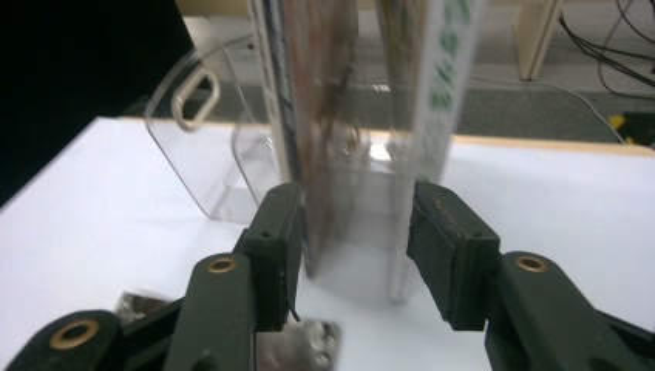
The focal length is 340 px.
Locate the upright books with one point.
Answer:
(332, 116)

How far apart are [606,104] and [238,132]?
5.326 ft

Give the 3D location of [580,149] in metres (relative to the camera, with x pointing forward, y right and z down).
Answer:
(0.374, 0.284, -0.041)

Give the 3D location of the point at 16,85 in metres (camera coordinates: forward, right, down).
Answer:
(1.142, -1.063, -0.342)

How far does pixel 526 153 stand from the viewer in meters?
0.377

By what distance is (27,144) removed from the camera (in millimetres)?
1200

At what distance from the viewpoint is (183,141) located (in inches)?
12.97

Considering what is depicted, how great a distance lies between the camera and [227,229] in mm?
369

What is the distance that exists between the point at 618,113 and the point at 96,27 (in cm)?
211.5

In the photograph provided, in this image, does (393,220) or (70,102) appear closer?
(393,220)

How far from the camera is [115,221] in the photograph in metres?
0.405

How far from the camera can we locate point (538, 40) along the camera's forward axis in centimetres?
139.4

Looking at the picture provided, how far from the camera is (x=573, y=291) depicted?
0.190ft

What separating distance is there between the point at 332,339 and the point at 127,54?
1.601m

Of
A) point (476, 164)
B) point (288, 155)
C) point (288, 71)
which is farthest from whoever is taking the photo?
point (476, 164)

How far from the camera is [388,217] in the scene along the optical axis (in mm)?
349

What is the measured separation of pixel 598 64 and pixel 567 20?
0.424 m

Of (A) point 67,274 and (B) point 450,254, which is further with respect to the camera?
(A) point 67,274
